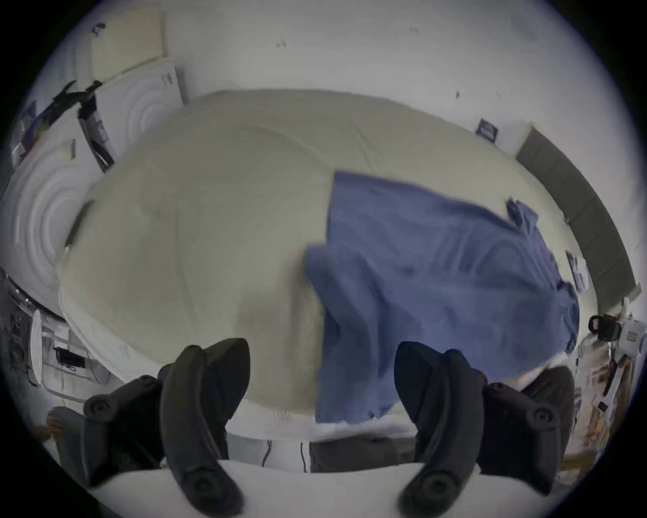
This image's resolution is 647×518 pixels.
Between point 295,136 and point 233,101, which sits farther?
point 233,101

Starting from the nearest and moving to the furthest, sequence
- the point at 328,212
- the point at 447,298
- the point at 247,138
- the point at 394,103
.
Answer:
the point at 447,298 → the point at 328,212 → the point at 247,138 → the point at 394,103

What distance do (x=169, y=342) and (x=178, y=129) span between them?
657 mm

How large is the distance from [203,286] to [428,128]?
0.823 meters

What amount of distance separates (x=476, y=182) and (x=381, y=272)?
1.389 feet

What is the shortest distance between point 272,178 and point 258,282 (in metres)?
0.170

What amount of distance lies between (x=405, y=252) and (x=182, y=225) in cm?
30.6

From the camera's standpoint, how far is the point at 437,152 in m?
0.405

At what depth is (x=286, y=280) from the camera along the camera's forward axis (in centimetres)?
19.7

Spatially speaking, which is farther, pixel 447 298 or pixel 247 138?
pixel 247 138

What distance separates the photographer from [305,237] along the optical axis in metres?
0.224

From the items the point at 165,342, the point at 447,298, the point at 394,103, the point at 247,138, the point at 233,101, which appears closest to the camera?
the point at 165,342

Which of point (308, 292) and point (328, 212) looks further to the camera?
point (328, 212)

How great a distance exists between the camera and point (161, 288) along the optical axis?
17.6 centimetres

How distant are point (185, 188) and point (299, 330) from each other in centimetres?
30.2

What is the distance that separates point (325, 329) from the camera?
0.176 meters

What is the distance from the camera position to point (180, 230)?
218 millimetres

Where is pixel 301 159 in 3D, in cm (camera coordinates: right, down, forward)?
(-3.9, -17.7, 30.5)

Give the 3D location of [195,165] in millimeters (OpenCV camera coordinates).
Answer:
(-254, -188, 294)

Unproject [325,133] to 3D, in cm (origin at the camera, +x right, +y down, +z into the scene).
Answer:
(0.4, -28.4, 36.9)

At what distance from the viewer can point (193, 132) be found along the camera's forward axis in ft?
1.256

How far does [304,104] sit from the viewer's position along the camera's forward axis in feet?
1.681

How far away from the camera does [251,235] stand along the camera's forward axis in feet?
0.723
